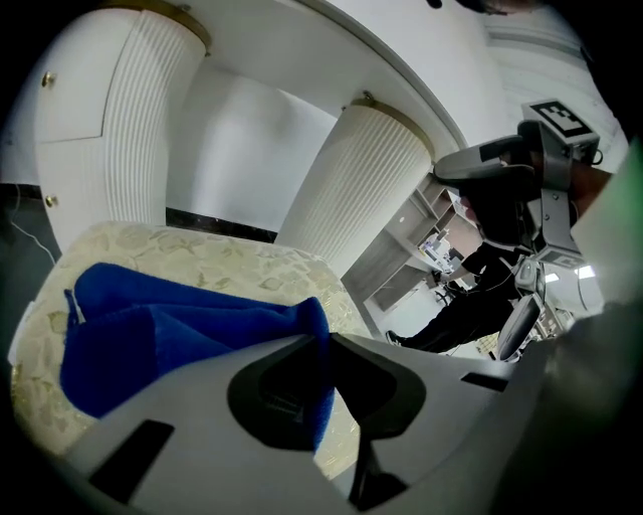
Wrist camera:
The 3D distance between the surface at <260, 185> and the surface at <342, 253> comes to 54 cm.
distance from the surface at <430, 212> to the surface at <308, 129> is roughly 124 cm
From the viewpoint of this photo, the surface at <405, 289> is 140 cm away.
